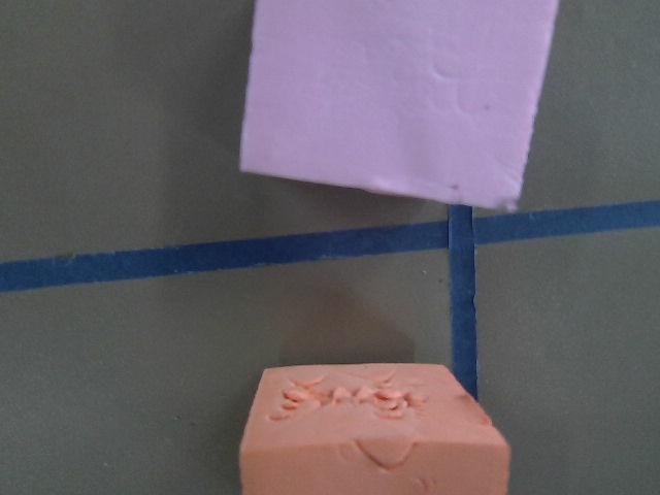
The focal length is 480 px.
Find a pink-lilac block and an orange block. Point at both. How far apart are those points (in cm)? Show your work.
Pink-lilac block: at (398, 94), depth ≈ 10.3 cm
Orange block: at (375, 442), depth ≈ 11.2 cm
Difference in the image plane ≈ 7.9 cm
Depth difference = 11.2 − 10.3 = 0.9 cm
Distance = √(difference in the image plane² + depth difference²) = √(7.9² + 0.9²) = 8.0 cm
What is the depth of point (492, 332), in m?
0.18
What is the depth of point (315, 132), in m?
0.10
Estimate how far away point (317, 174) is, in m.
0.10
